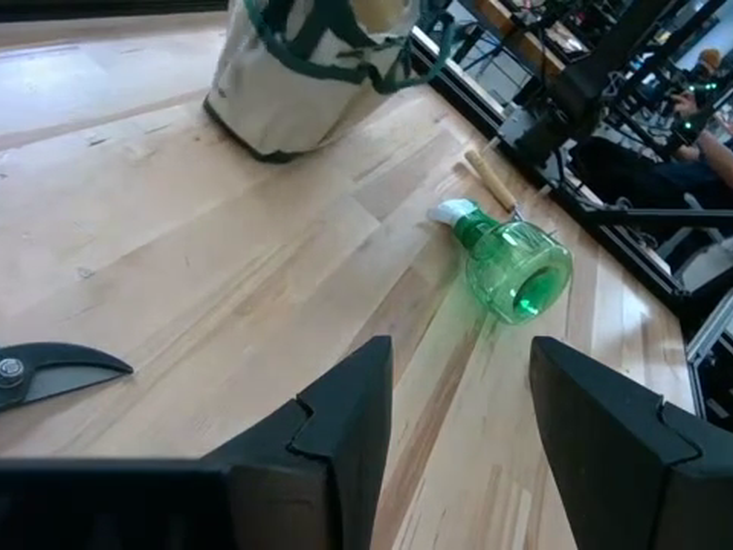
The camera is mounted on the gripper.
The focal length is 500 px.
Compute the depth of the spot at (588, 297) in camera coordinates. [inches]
24.3 in
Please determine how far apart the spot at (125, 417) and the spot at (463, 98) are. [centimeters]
66.7 cm
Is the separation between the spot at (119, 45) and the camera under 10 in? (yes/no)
no
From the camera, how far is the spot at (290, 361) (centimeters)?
31.5 cm
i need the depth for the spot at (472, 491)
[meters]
0.327 m
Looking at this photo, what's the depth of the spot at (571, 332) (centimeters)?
53.9 cm
